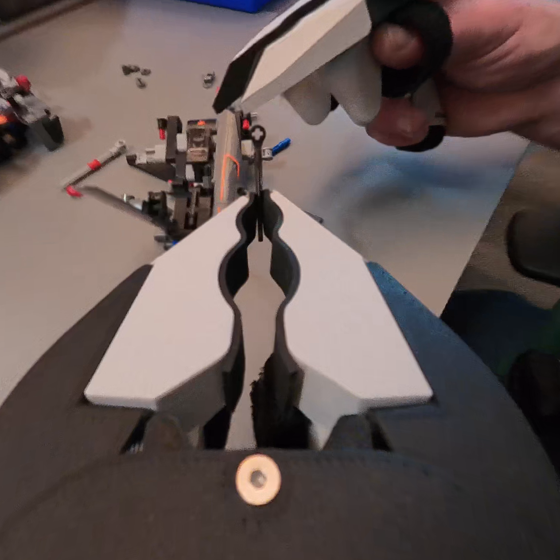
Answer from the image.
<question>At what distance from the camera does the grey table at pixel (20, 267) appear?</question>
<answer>It's 22.7 cm away.</answer>
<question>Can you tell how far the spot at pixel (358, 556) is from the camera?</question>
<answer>4.8 cm, roughly.</answer>
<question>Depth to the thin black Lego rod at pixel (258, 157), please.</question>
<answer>That's 15.3 cm.</answer>
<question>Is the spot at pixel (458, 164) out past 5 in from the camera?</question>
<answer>Yes</answer>
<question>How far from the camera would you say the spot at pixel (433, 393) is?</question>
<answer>Approximately 6.9 cm.</answer>
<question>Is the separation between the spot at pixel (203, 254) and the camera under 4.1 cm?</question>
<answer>No</answer>
